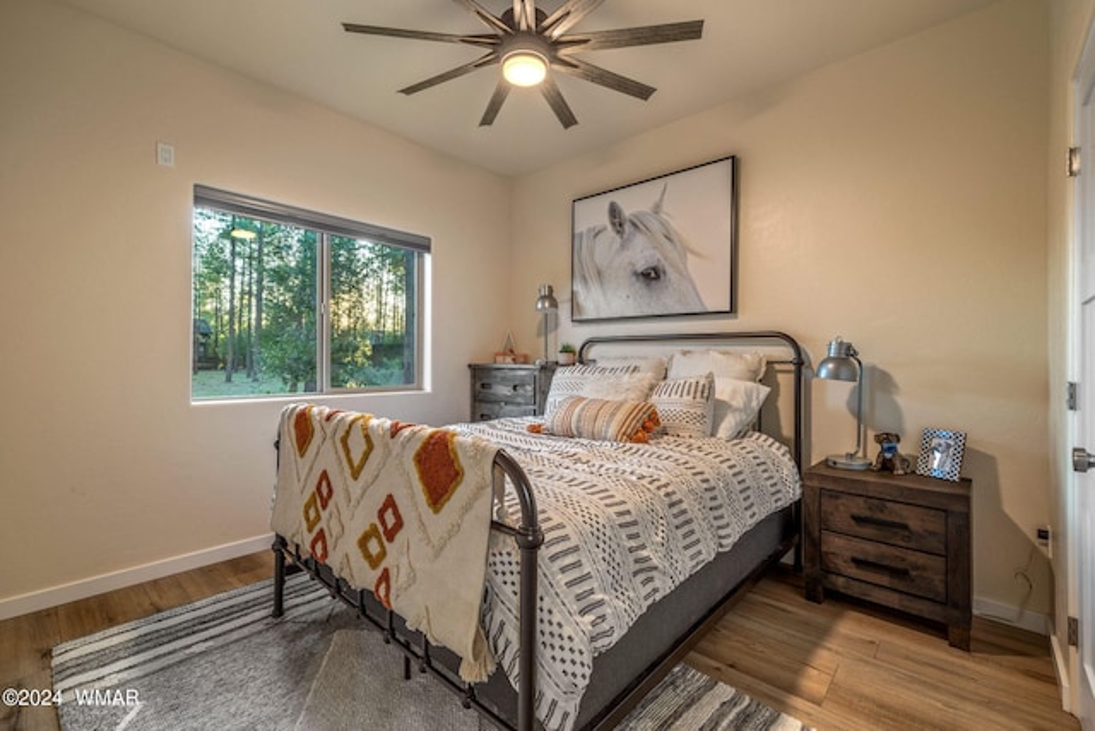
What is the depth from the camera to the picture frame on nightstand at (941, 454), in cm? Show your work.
Opposite edges: (945, 429), (937, 479)
Actual size across the line of sight ≈ 22.4 cm
Size in pixels = √((945 - 937)² + (479 - 429)²) = 51 px
Focal length ≈ 480 px
Depth = focal length · actual size / size in pixels = 480 · 22.4 / 51 = 210.8 cm
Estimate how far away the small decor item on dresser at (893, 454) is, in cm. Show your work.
Opposite edges: (892, 432), (892, 473)
Actual size across the line of sight ≈ 19.3 cm
Size in pixels = 473 - 432 = 41 px
Depth = focal length · actual size / size in pixels = 480 · 19.3 / 41 = 226.0 cm
